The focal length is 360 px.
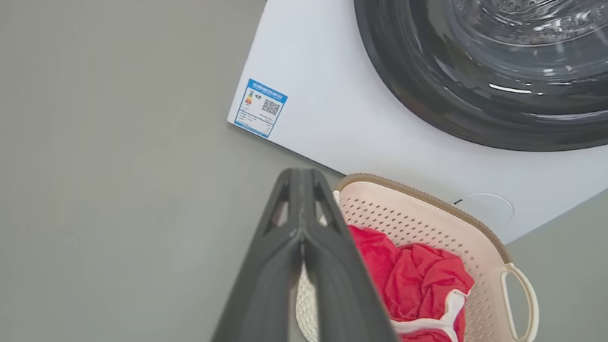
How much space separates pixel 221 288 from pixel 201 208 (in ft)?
0.434

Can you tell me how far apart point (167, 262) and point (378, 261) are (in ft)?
1.070

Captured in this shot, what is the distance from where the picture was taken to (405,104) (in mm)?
536

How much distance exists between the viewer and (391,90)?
0.527 metres

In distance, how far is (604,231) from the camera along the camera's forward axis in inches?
37.91

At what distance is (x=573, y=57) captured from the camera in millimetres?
483

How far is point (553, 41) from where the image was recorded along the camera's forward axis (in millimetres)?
477

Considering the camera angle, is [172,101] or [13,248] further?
[172,101]

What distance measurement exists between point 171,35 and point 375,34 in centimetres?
52.6

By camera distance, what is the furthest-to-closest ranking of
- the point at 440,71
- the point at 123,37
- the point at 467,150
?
the point at 123,37
the point at 467,150
the point at 440,71

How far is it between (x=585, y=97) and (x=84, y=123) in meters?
0.768

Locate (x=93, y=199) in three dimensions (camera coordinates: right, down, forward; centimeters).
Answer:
(-30.6, 4.2, 52.7)

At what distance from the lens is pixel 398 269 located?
0.586 m

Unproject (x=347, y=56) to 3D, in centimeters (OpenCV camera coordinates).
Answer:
(6.5, -17.2, 53.3)

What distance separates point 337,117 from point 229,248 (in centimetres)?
27.9

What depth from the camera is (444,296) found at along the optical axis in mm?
530

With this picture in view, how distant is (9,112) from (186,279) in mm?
385

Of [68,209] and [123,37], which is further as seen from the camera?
[123,37]

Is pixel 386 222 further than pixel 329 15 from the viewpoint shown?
Yes

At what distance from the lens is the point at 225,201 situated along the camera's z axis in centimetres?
61.0

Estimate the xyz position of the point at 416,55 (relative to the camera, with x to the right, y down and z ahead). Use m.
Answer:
(0.157, -0.161, 0.494)

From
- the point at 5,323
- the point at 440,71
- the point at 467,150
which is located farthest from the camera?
the point at 467,150

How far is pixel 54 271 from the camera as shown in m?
0.453
